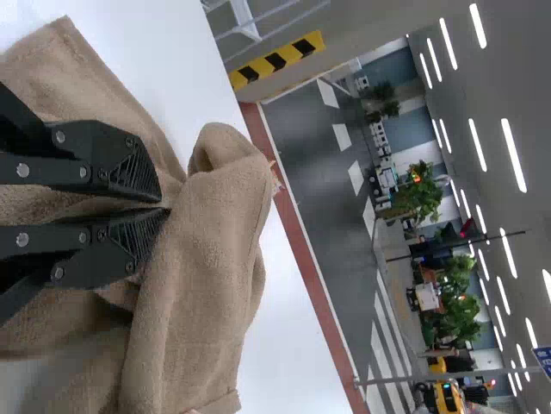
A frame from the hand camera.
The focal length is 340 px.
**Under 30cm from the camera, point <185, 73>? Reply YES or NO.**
NO

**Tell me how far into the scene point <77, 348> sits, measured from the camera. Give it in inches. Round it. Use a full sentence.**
The camera sees point <77, 348> at a depth of 8in.

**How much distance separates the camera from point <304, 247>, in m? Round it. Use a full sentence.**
Looking through the camera, point <304, 247> is about 3.06m away.

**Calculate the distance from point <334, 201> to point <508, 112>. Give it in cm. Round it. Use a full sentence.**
The Euclidean distance from point <334, 201> to point <508, 112> measures 315cm.

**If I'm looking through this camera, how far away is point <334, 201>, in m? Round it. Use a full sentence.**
The estimated depth of point <334, 201> from the camera is 4.74m.

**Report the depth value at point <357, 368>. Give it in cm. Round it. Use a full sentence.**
The distance from the camera to point <357, 368> is 347cm.

